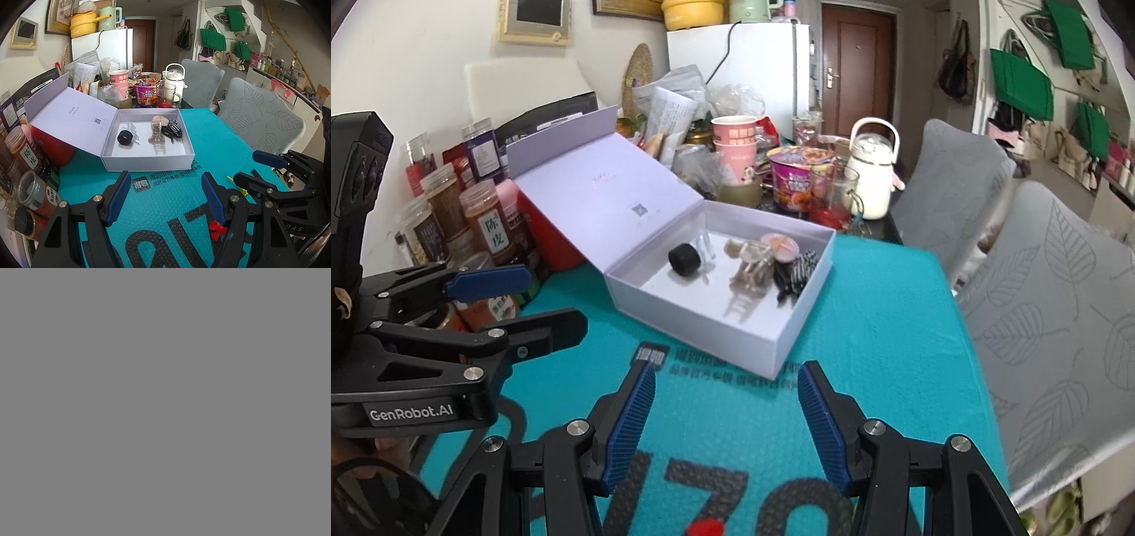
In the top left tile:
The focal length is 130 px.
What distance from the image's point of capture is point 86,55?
422 mm

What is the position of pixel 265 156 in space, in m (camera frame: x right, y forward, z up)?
(0.143, 0.138, -0.025)

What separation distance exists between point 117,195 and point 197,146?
34.1 centimetres

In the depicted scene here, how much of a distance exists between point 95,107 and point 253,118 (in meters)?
0.647

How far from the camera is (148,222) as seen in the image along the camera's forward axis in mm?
217

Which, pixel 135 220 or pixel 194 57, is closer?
pixel 135 220

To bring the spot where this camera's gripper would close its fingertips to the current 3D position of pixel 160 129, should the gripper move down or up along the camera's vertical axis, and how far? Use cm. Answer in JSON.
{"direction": "up", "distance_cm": 6.1}

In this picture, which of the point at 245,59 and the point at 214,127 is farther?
the point at 245,59

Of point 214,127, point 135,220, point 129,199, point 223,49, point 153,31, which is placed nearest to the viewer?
point 135,220

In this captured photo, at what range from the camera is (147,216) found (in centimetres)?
22.7

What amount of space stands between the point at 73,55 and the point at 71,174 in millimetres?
957

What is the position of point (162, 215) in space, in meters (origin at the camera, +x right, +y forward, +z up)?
(-0.004, 0.232, -0.159)

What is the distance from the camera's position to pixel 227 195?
0.249 ft

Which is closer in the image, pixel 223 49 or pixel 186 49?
pixel 223 49

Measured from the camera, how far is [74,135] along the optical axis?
0.808 ft

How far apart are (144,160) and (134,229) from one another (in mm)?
157

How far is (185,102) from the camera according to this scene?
657 mm

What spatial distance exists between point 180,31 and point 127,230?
2665 mm

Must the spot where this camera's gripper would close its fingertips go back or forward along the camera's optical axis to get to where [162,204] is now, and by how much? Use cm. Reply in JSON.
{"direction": "forward", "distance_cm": 12.1}

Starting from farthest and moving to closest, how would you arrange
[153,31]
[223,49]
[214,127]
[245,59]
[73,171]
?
[153,31], [245,59], [223,49], [214,127], [73,171]

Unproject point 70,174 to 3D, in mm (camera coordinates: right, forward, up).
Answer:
(-265, 276, -100)

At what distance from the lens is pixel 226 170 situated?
0.326m

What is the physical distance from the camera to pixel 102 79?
0.606m

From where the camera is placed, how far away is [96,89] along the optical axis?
1.319ft

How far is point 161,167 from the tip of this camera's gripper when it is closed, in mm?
185

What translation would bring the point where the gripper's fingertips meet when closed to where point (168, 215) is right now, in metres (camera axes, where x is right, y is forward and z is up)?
(0.009, 0.102, -0.125)

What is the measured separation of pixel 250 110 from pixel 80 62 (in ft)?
2.764
